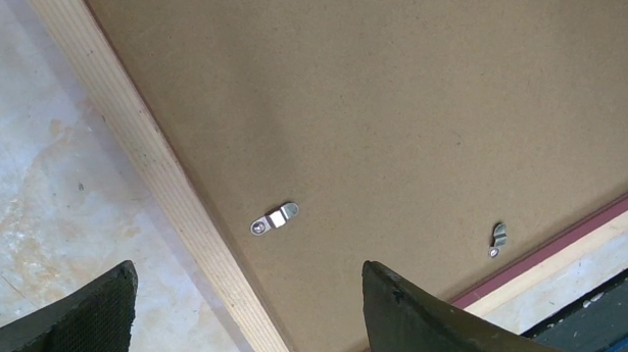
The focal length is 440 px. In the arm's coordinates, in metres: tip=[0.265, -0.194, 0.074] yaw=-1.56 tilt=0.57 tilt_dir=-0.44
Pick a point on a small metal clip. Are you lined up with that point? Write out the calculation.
Small metal clip: pixel (283, 213)
Where the gripper would land: (218, 218)
Gap right in the picture ≈ 0.032 m
Gap up in the picture ≈ -0.002 m
Picture right, in the arm's axes = (cos(yaw), sin(yaw)) = (cos(-1.56), sin(-1.56)) = (0.011, -1.000)
Picture up, in the arm's axes = (-sin(yaw), cos(yaw)) = (1.000, 0.011)
Move = gap right · picture right + gap up · picture up = 0.032 · (0.011, -1.000) + (-0.002) · (1.000, 0.011) = (-0.002, -0.032) m
Goal = tip + move = (0.265, -0.194) + (-0.002, -0.032) = (0.263, -0.226) m
Distance to move = √((-0.002)² + (-0.032)²) = 0.032 m
Lined up (within 0.02 m)? 0.032 ≥ 0.02, so no
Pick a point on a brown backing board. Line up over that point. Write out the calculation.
Brown backing board: pixel (433, 103)
Where the gripper would land: (218, 218)
Gap right in the picture ≈ 0.108 m
Gap up in the picture ≈ 0.046 m
Picture right, in the arm's axes = (cos(yaw), sin(yaw)) = (cos(-1.56), sin(-1.56)) = (0.011, -1.000)
Picture up, in the arm's axes = (-sin(yaw), cos(yaw)) = (1.000, 0.011)
Move = gap right · picture right + gap up · picture up = 0.108 · (0.011, -1.000) + 0.046 · (1.000, 0.011) = (0.047, -0.107) m
Goal = tip + move = (0.265, -0.194) + (0.047, -0.107) = (0.312, -0.301) m
Distance to move = √(0.047² + (-0.107)²) = 0.117 m
Lined up to begin with (within 0.02 m)? 0.117 ≥ 0.02, so no
